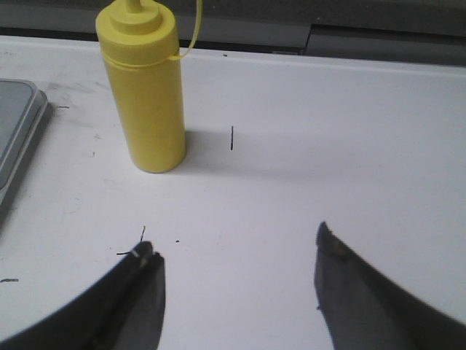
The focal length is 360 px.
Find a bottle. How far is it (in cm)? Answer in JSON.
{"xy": [136, 29], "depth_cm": 26.2}
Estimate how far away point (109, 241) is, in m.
0.343
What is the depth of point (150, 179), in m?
0.387
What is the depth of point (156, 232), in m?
0.352
